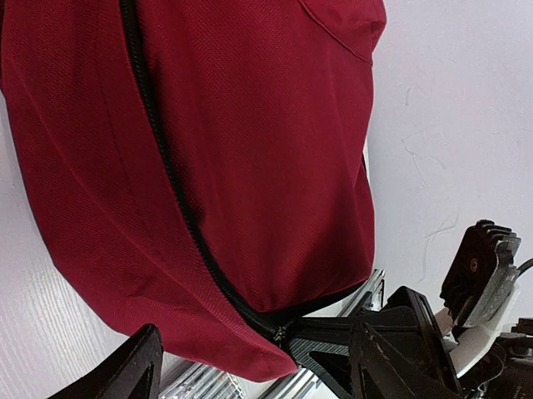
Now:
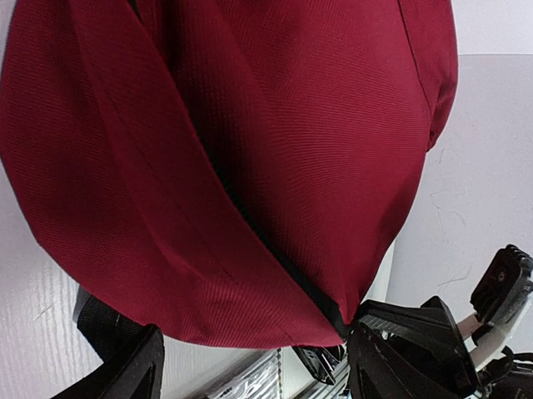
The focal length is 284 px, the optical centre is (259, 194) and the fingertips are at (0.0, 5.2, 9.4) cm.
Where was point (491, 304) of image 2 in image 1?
[464, 303]
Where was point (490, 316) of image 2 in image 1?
[465, 317]
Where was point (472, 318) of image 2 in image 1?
[447, 314]
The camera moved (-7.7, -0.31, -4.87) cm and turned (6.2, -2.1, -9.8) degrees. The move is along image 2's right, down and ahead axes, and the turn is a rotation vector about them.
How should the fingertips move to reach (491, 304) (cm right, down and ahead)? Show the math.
Match in image 1: (464, 303)
Lens distortion: too large to triangulate
Depth by eye: about 13.5 cm
Right of the camera: about 15.5 cm
Down from the camera: about 7.4 cm
Offset = (right, down, depth) - fingertips = (15.5, 7.4, 13.5) - (0.0, 5.2, 9.4) = (15.5, 2.2, 4.1) cm
Would closing now pinch that exact spot? no
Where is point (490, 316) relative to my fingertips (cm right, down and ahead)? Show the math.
Match in image 1: (465, 317)
Lens distortion: too large to triangulate
Depth by eye: about 13.2 cm
Right of the camera: about 15.3 cm
Down from the camera: about 8.1 cm
Offset = (right, down, depth) - fingertips = (15.3, 8.1, 13.2) - (0.0, 5.2, 9.4) = (15.3, 2.9, 3.8) cm
Would closing now pinch that exact spot? no
